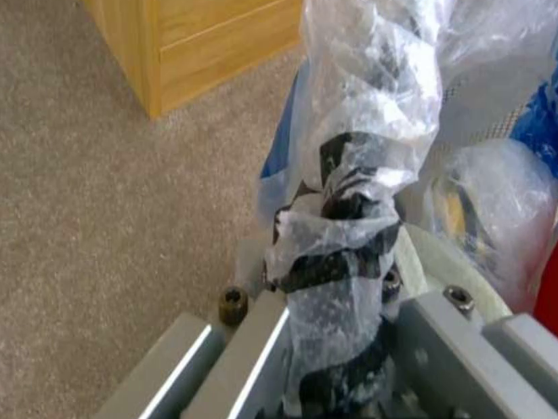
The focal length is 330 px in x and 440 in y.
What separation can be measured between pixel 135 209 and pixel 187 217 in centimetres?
6.4

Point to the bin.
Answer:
(281, 133)

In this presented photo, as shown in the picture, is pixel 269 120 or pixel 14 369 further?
pixel 269 120

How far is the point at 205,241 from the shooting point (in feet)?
1.395

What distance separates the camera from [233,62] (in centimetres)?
50.2

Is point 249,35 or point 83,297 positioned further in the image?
point 249,35

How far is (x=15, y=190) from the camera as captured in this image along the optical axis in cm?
38.9

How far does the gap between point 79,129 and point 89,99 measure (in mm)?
40

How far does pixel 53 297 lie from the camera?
359 millimetres

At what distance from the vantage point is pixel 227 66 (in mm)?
497

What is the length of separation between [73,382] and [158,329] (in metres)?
0.086

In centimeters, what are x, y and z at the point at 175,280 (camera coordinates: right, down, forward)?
(-12.3, 6.4, 39.9)

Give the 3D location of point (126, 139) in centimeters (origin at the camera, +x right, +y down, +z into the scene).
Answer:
(-20.5, -7.1, 44.9)

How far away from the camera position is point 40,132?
1.383 ft

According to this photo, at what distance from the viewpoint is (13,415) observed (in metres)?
0.314

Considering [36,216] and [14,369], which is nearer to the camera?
[14,369]

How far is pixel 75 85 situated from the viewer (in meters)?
0.458

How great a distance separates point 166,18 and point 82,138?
16.7 centimetres
